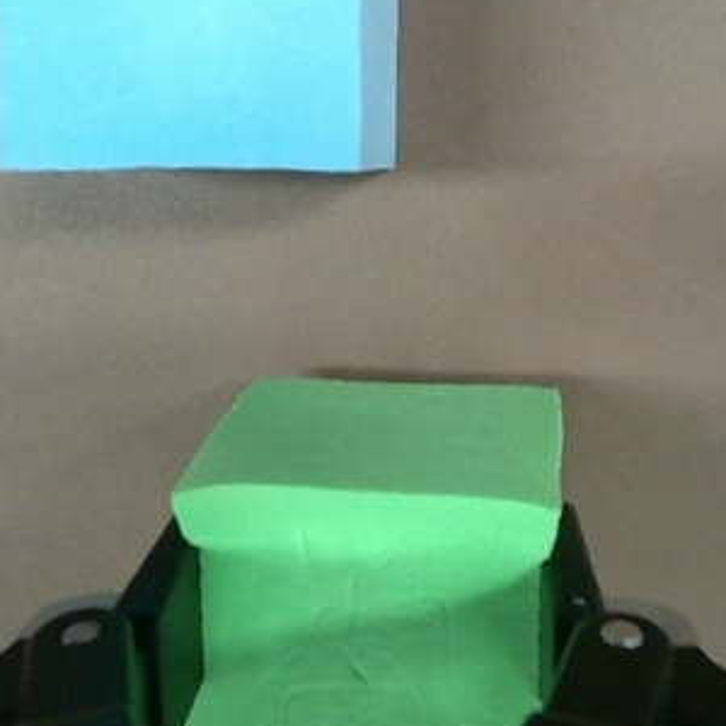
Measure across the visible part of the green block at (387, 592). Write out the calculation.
True size ≈ 4.9 cm
Edge pixels: (205, 589), (539, 595)
Size in pixels = √((539 − 205)² + (595 − 589)²) = 334 px
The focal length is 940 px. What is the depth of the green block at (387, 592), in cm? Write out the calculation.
Distance from the camera = focal length × true size ÷ size in pixels = 940 × 4.9 ÷ 334 = 13.8 cm
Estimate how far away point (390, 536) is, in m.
0.134
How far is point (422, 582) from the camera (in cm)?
13.5
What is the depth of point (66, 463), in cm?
21.4
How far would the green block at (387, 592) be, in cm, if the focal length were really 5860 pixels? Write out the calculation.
Distance from the camera = focal length × true size ÷ size in pixels = 5860 × 4.9 ÷ 334 = 86.0 cm
